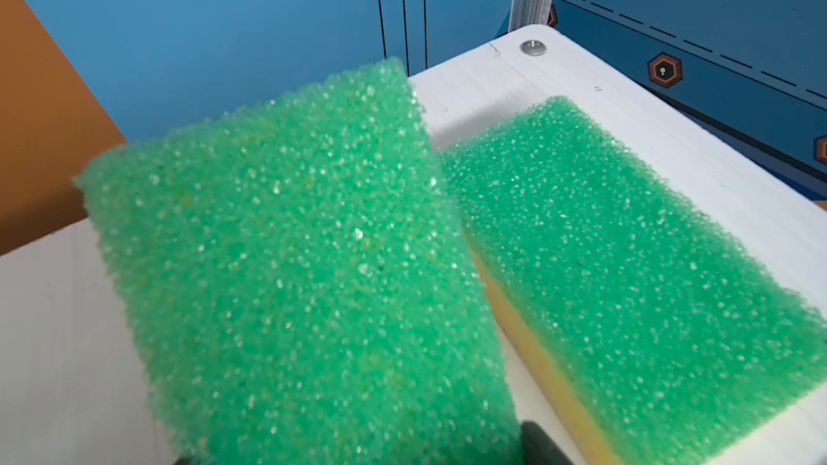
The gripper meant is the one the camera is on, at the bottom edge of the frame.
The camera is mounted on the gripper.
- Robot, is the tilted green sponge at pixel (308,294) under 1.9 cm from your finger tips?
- No
